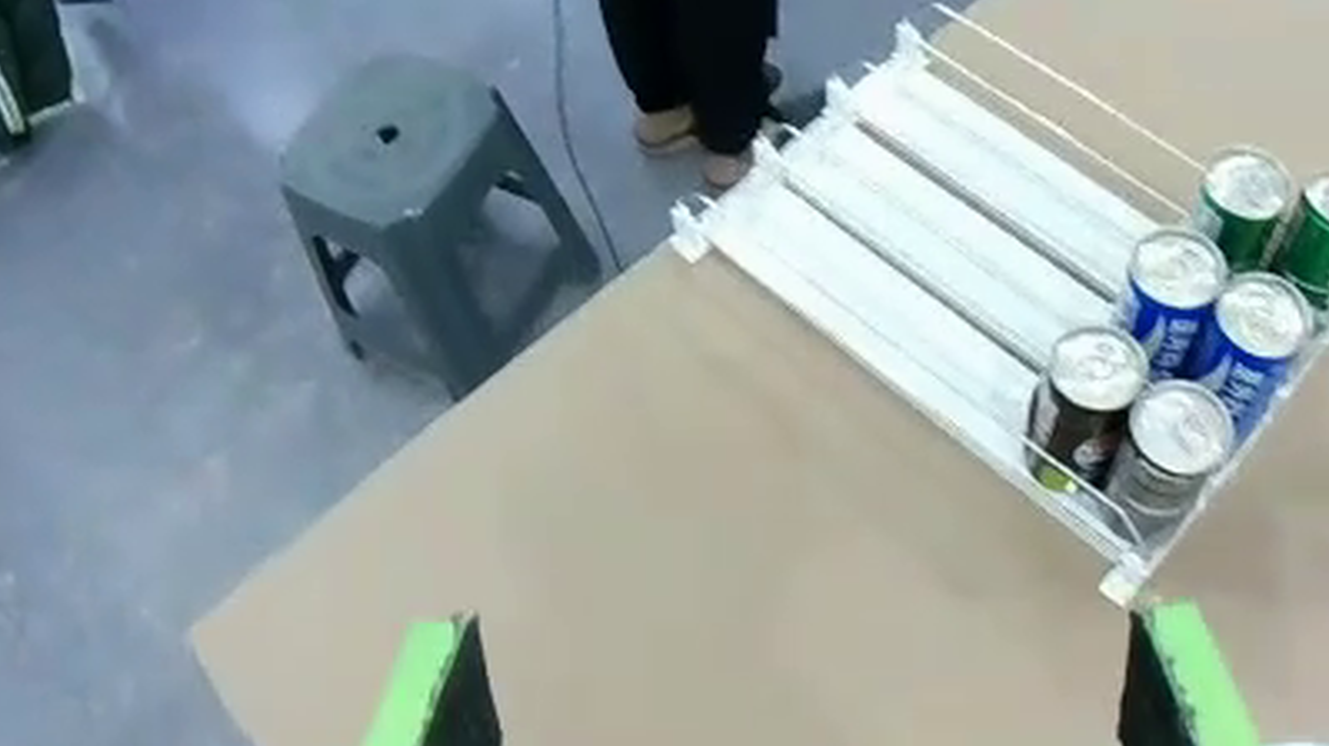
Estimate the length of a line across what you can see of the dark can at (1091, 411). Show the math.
Actual size ≈ 5.1 cm
Edges: (1036, 387), (1124, 426)
Size in the image = √((1124 − 1036)² + (426 − 387)²) = 96 px
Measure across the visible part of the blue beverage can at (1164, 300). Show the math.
Actual size ≈ 4.7 cm
Edges: (1126, 284), (1206, 318)
Size in the image = √((1206 − 1126)² + (318 − 284)²) = 87 px
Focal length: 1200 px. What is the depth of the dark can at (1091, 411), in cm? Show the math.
Distance = focal length × actual size / size in the image = 1200 × 5.1 / 96 = 63.8 cm
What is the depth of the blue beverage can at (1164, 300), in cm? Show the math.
Distance = focal length × actual size / size in the image = 1200 × 4.7 / 87 = 64.8 cm
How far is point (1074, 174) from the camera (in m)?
0.825
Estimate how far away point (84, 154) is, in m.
2.076
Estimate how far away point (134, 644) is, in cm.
153.1
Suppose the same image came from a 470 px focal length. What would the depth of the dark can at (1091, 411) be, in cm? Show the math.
Distance = focal length × actual size / size in the image = 470 × 5.1 / 96 = 25.0 cm
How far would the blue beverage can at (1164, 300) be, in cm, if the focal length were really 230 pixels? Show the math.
Distance = focal length × actual size / size in the image = 230 × 4.7 / 87 = 12.4 cm
